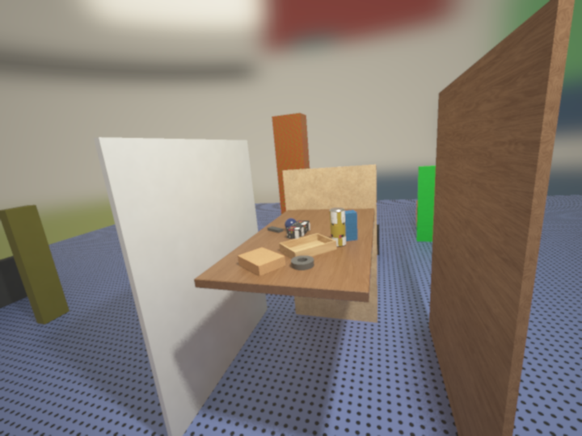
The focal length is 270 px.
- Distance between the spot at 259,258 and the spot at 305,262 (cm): 14
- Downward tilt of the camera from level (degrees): 14
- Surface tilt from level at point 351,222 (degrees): 90
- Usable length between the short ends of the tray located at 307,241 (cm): 15
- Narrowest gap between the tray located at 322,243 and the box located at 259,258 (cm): 4
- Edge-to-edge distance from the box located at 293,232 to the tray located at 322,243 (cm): 7
